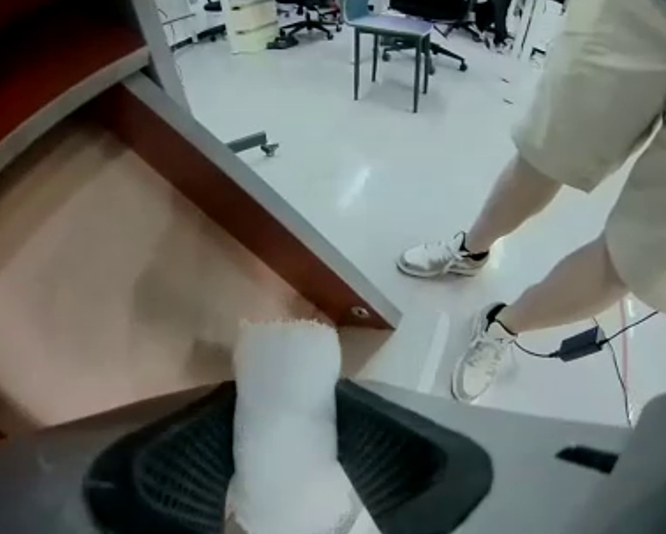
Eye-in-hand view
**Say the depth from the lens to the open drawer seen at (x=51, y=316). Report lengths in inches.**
about 3.6 inches

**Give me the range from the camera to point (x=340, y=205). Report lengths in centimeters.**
about 95.4 centimeters

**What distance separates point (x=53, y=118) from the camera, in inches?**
about 2.1 inches

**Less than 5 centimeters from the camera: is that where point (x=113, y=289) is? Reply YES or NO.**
NO

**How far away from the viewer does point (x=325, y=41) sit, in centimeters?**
about 207.2 centimeters

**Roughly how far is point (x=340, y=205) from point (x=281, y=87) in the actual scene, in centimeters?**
about 113.7 centimeters

